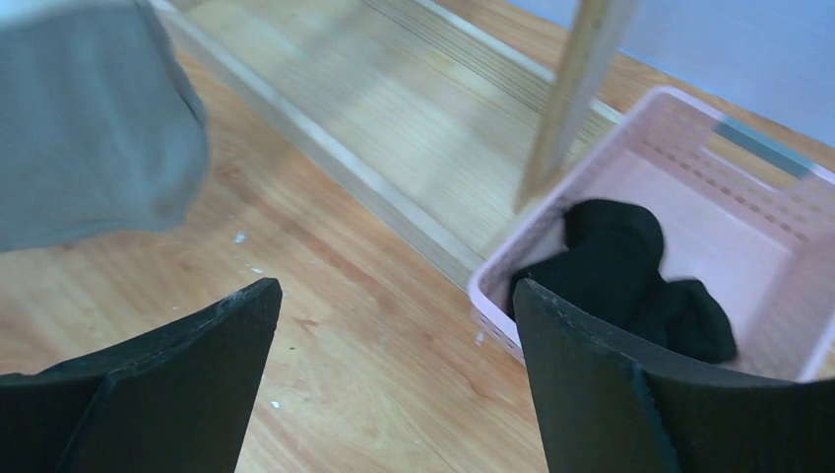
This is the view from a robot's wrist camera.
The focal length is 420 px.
Input: For the pink basket at <748, 168>, what's the left/right correction for the gripper? Measure in cm. Roughly is fine. Don't use digits.
Output: right thirty-two centimetres
Input: Determine if the end effector, advanced 20 centimetres along its pointing direction, would still be short of the black briefs at <630, 271>. True or false?
Output: false
Input: what's the side-to-side gap from the fingers to the black briefs at <630, 271>
Measure in cm. Roughly is fine. Don't use digits.
Output: right eighteen centimetres
